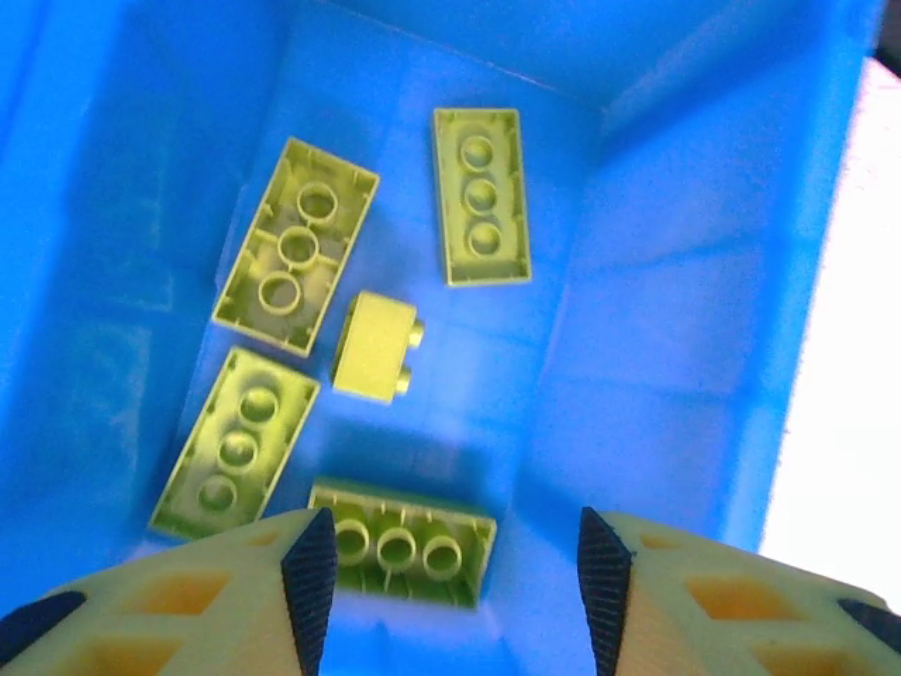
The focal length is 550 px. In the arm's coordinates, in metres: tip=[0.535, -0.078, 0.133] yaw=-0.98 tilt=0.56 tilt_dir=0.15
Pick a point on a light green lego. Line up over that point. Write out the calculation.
Light green lego: at (232, 458)
Spot straight below the gripper: (379, 438)
Gap right in the picture ≈ -0.050 m
Gap up in the picture ≈ -0.003 m
Picture right, in the arm's axes = (cos(yaw), sin(yaw)) = (cos(-0.98), sin(-0.98)) = (0.557, -0.830)
Picture up, in the arm's axes = (-sin(yaw), cos(yaw)) = (0.830, 0.557)
Move = gap right · picture right + gap up · picture up = -0.050 · (0.557, -0.830) + (-0.003) · (0.830, 0.557) = (-0.030, 0.040) m
New position = tip + move = (0.535, -0.078) + (-0.030, 0.040) = (0.505, -0.038) m
Length of the move = √((-0.030)² + 0.040²) = 0.050 m
Lined up before the move (within 0.02 m)? 0.050 ≥ 0.02, so no
